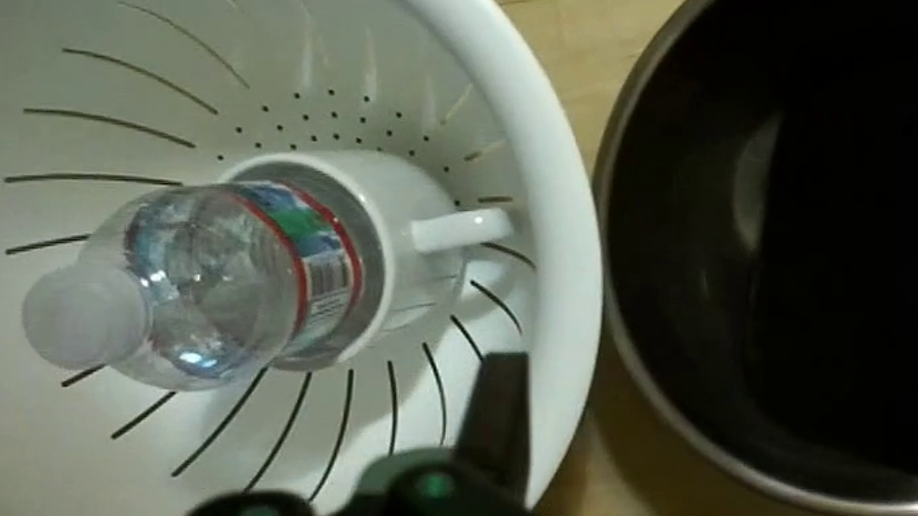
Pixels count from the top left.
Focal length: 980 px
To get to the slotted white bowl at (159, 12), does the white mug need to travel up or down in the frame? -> up
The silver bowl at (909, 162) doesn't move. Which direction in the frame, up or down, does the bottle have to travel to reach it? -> up
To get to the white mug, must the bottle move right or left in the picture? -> right
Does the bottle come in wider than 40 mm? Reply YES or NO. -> YES
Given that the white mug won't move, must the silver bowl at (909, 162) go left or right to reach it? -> left
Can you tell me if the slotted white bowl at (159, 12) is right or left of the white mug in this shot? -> left
